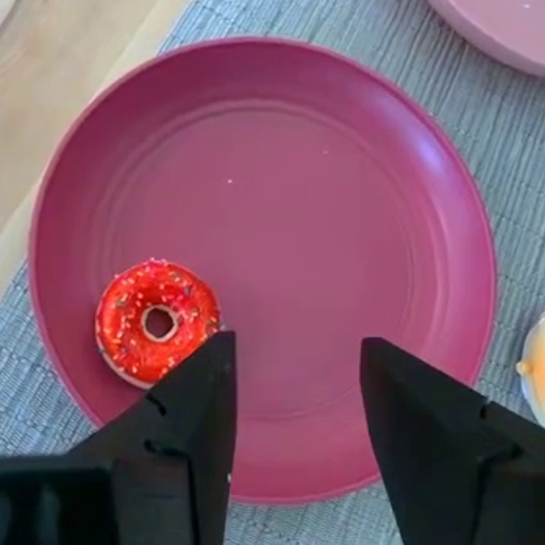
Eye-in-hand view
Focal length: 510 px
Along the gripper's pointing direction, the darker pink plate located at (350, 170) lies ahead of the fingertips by seventeen centimetres.
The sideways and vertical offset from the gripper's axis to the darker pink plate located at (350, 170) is four centimetres right and one centimetre up.
